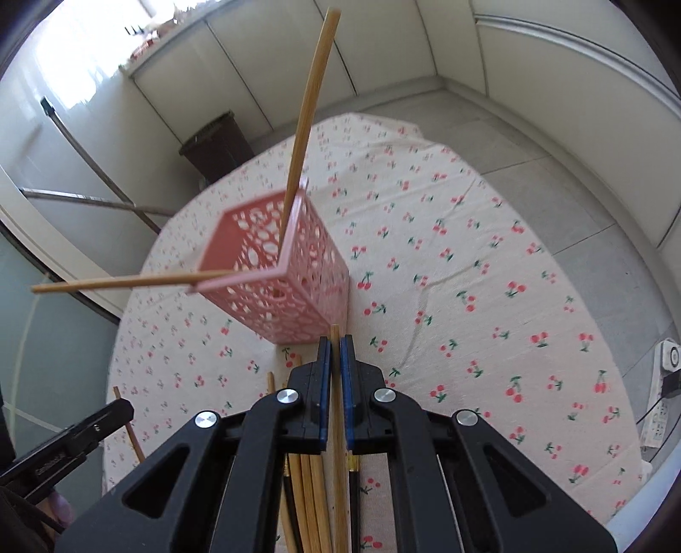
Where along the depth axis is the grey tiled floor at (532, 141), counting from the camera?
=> I'd estimate 58.3 centimetres.
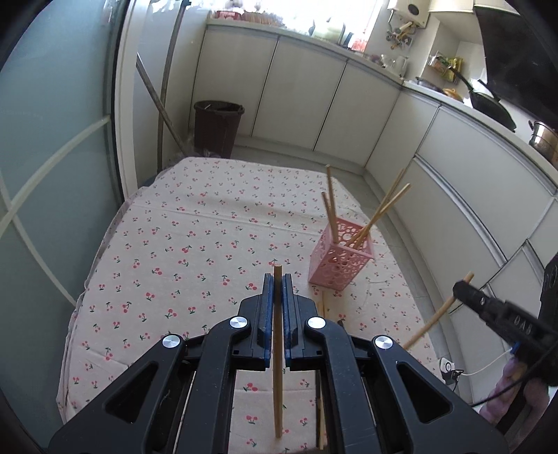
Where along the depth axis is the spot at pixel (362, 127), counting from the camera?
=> I'd estimate 121.2 centimetres.
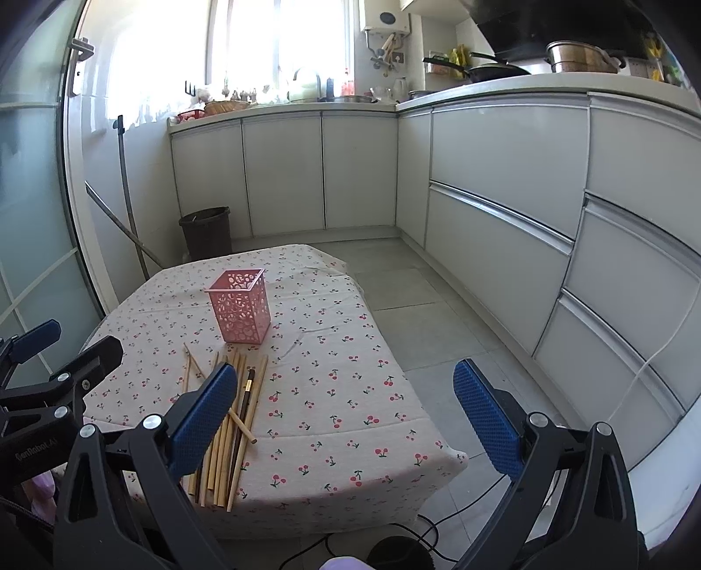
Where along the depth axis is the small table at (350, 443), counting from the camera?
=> I'd estimate 26.9 centimetres.
